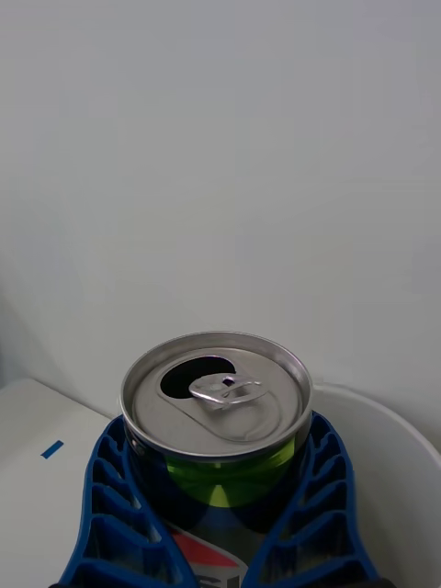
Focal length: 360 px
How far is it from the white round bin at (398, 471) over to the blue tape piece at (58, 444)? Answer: Roughly 0.561 m.
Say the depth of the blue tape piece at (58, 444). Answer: The depth is 0.638 m.
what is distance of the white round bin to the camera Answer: It's 0.305 m away.
